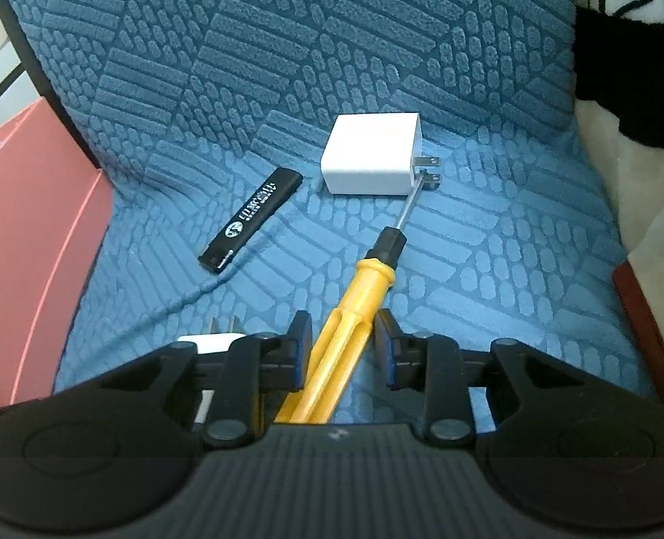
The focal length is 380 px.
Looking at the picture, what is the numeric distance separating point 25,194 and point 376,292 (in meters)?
0.226

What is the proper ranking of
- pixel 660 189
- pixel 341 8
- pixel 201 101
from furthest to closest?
pixel 201 101 → pixel 341 8 → pixel 660 189

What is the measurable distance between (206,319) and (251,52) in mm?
149

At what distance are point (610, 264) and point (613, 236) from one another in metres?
0.018

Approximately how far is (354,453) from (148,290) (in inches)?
7.76

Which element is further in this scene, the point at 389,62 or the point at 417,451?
the point at 389,62

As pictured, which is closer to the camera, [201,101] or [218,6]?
[218,6]

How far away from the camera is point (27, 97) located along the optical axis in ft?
0.781

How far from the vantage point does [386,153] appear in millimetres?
187

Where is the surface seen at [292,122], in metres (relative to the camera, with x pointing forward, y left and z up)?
(0.217, 0.024, 0.088)

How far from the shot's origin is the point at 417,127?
19.7 cm

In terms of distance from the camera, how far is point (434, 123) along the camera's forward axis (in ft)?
0.665

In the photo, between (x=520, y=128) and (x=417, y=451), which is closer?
(x=417, y=451)

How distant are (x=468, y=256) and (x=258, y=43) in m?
0.158

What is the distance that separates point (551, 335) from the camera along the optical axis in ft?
0.462

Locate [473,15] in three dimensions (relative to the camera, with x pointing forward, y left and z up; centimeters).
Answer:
(14.9, -7.1, 12.5)

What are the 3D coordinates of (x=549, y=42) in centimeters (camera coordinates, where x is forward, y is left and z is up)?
(14.9, -11.4, 11.5)

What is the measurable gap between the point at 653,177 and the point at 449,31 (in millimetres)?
123

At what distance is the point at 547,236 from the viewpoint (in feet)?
0.542

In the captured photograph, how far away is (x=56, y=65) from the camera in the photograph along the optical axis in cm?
18.6

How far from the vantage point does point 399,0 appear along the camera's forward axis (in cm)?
15.2

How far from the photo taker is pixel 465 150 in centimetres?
20.5

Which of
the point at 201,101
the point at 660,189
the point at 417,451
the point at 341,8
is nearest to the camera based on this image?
the point at 417,451
